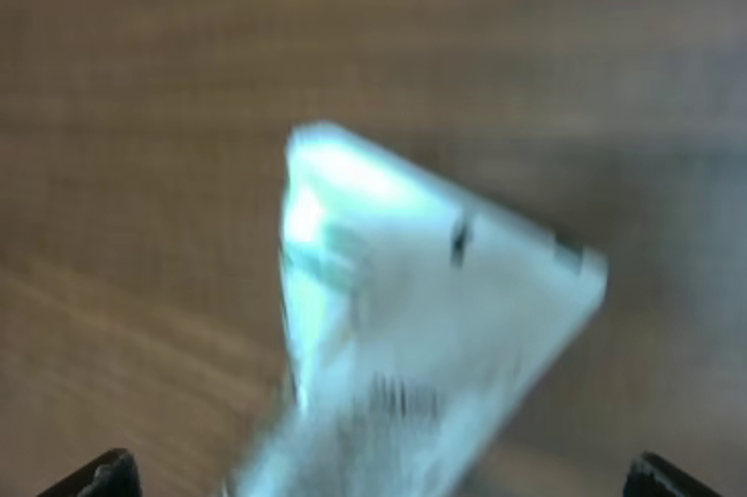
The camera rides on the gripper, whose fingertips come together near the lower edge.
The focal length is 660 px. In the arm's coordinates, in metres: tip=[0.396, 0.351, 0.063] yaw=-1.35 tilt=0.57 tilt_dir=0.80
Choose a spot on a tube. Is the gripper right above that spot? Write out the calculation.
Tube: pixel (398, 380)
Where the gripper would land: (467, 405)
Gap right in the picture ≈ -0.016 m
Gap up in the picture ≈ 0.005 m
Picture right, in the arm's axes = (cos(yaw), sin(yaw)) = (cos(-1.35), sin(-1.35)) = (0.219, -0.976)
Picture up, in the arm's axes = (-sin(yaw), cos(yaw)) = (0.976, 0.219)
Move = gap right × picture right + gap up × picture up = -0.016 × (0.219, -0.976) + 0.005 × (0.976, 0.219) = (0.001, 0.017) m
Target = tip + move = (0.396, 0.351) + (0.001, 0.017) = (0.397, 0.368) m
Length of the move = √(0.001² + 0.017²) = 0.017 m
Lined up (within 0.02 m)? 0.017 < 0.02, so yes
